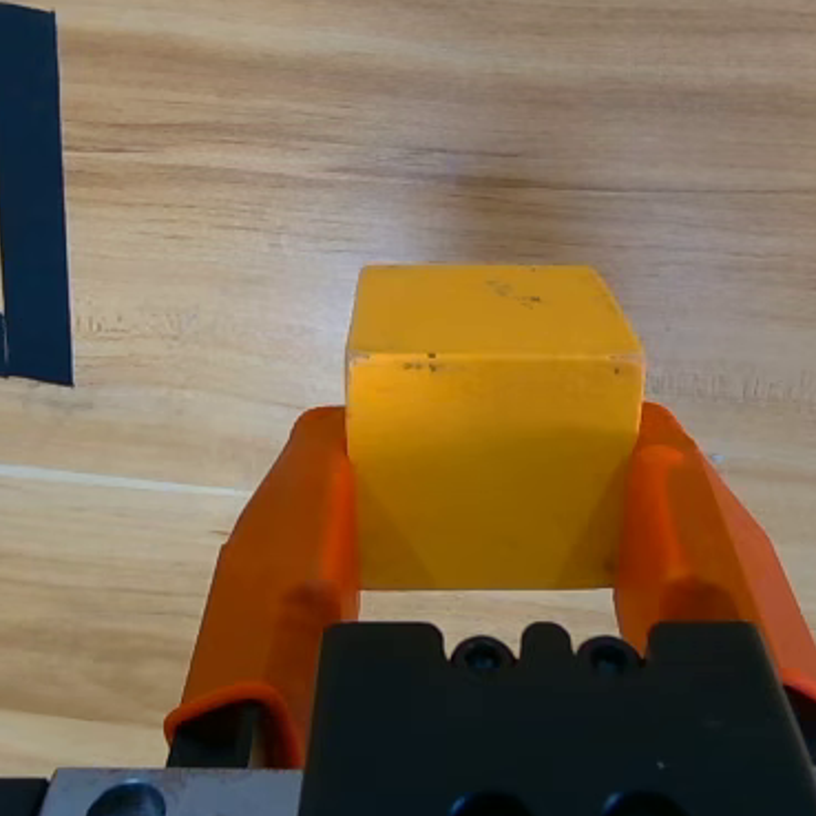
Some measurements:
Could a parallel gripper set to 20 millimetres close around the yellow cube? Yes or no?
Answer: No.
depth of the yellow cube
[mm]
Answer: 120 millimetres.
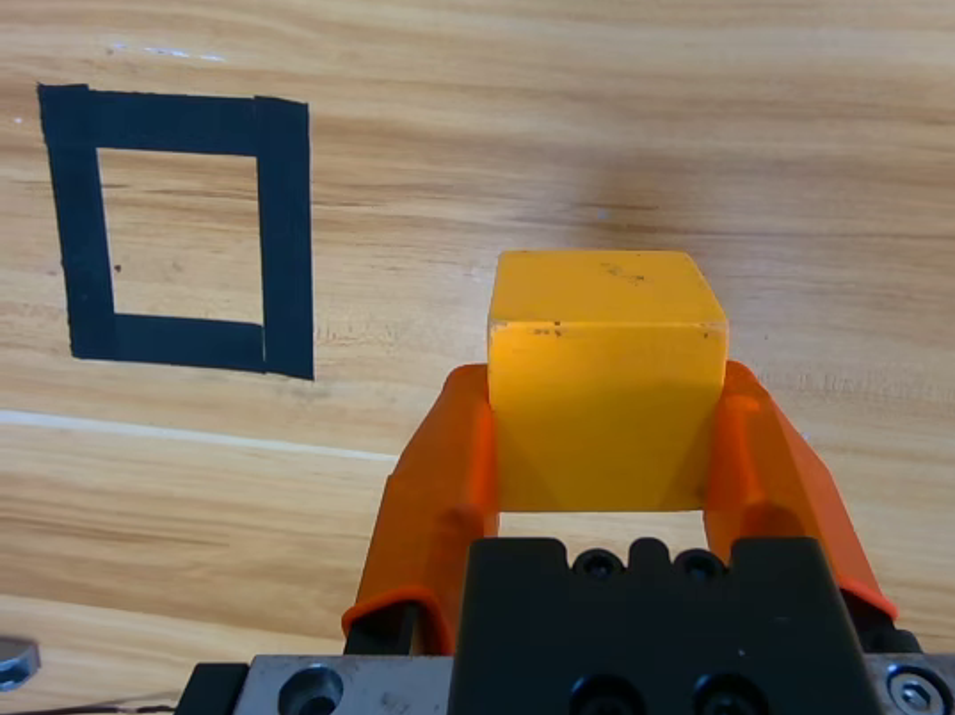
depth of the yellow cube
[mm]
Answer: 120 millimetres.
